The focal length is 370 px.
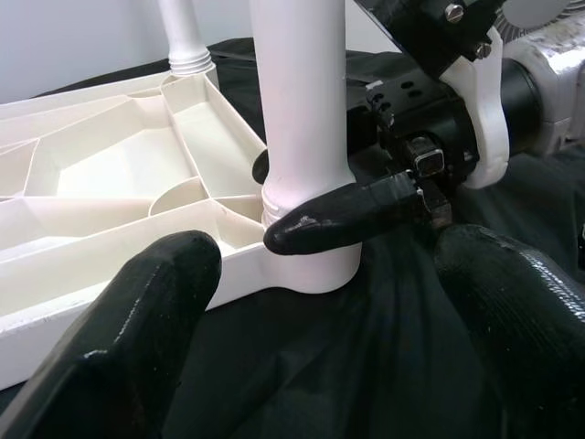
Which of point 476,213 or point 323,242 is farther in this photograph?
point 476,213

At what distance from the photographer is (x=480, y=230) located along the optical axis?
0.086 meters

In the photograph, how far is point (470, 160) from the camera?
0.531 ft

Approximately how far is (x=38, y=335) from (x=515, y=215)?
25.9cm

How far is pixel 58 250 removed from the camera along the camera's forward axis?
0.611ft

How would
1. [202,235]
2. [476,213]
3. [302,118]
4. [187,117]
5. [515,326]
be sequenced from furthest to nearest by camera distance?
[187,117] → [476,213] → [302,118] → [202,235] → [515,326]

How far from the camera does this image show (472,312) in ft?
0.262

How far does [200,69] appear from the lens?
41.2 centimetres

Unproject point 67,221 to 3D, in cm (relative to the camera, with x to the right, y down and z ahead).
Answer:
(-14.5, 0.2, 23.7)

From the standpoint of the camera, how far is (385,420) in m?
0.146

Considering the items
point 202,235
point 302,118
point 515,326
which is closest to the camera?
point 515,326

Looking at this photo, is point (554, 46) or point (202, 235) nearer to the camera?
point (202, 235)

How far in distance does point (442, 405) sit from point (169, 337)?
4.89 inches

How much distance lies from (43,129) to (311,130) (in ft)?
1.033

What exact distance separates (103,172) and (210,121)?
104 millimetres

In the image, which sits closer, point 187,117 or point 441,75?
point 441,75

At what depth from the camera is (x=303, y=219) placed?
0.511 feet

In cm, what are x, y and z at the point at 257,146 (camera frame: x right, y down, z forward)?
(-2.6, -4.8, 25.2)

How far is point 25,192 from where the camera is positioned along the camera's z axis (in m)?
0.248

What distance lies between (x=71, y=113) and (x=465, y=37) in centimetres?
36.7

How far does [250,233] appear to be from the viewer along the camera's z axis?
20.5 cm

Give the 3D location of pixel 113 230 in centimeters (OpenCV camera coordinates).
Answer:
(-9.4, 0.6, 19.3)

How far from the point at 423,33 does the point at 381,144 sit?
0.217 feet
